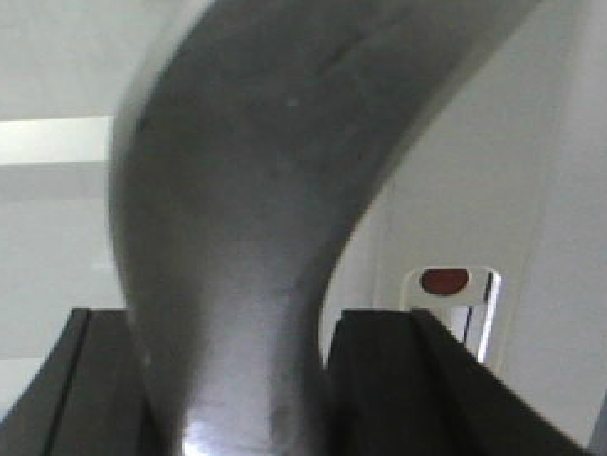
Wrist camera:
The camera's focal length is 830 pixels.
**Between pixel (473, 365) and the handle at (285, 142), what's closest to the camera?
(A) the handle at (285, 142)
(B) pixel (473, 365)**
A

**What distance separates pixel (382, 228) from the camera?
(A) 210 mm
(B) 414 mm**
A

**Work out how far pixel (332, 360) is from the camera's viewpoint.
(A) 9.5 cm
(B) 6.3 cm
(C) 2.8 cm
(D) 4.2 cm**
A

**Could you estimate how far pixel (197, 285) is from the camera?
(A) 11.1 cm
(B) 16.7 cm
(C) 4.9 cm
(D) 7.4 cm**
D

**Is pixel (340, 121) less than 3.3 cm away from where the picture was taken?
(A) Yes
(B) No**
B

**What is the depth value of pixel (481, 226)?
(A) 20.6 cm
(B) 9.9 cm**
A

